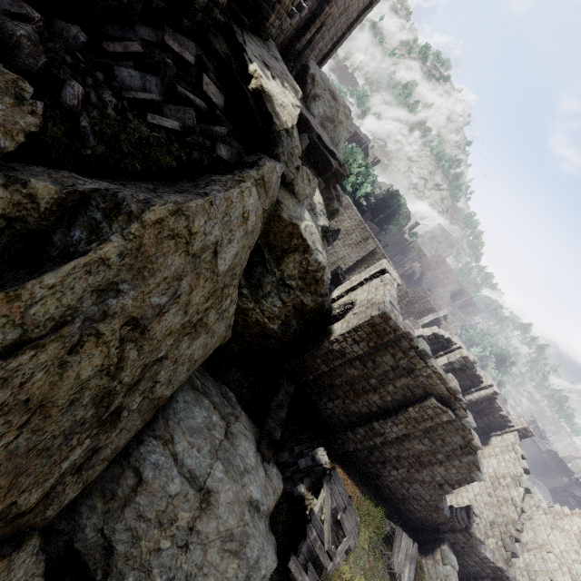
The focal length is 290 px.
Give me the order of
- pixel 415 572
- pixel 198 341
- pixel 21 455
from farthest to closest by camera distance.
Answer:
pixel 415 572, pixel 198 341, pixel 21 455

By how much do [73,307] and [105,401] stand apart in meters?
2.49

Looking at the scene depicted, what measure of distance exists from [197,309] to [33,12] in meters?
5.73

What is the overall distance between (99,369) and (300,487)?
11.1 m

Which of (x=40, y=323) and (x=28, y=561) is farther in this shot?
(x=28, y=561)

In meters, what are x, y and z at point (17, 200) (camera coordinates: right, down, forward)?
(-3.27, -1.08, 3.48)

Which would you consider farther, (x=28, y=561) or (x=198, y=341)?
(x=198, y=341)

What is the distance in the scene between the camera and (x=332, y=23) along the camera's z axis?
18.3 meters

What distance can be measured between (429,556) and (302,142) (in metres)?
24.8

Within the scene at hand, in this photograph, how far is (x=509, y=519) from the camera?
19.8 m

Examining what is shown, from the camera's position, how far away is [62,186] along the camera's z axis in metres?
3.90

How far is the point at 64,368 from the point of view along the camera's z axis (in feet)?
14.2

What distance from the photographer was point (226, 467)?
905 centimetres

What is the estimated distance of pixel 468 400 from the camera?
2338 centimetres

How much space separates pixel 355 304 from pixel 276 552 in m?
10.4

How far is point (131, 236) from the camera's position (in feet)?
14.3

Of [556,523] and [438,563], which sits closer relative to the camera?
[438,563]

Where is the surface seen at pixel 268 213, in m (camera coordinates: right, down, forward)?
(-0.77, -2.67, 10.09)

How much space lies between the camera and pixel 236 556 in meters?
7.77

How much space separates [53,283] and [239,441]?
339 inches

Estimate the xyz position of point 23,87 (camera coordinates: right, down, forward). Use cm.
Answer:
(-291, -221, 317)

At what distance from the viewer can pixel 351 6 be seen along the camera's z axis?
18.6 metres

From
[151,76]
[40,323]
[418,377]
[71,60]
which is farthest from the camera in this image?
[418,377]
